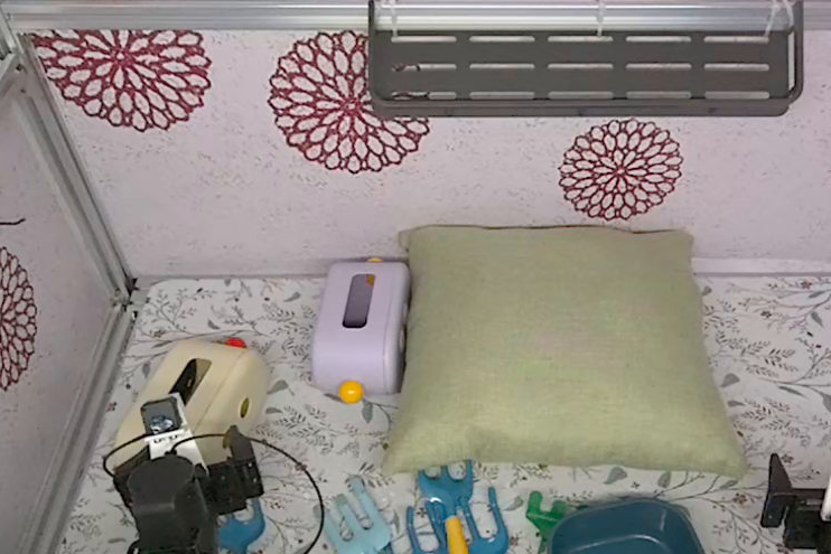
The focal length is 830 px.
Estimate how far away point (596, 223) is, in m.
1.224
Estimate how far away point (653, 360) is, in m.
0.980
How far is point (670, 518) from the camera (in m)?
0.908
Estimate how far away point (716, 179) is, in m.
1.164
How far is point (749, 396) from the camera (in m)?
1.110
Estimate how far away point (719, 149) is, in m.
1.131
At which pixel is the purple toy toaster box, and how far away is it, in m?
(360, 348), 1.048 m
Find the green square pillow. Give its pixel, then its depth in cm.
(549, 345), 98.2 cm
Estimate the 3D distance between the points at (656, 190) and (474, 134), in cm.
27.7
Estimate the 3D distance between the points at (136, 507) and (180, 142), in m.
0.583
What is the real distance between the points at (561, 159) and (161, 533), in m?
0.716
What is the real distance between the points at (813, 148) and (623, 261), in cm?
31.5
